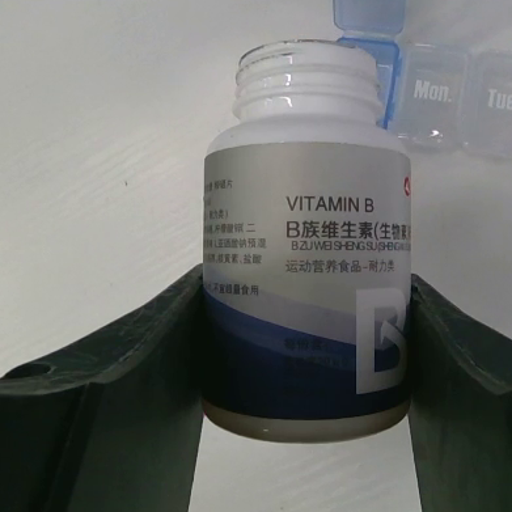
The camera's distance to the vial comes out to 10.4 cm.
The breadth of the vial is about 4.6 cm.
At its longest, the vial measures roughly 8.4 cm.
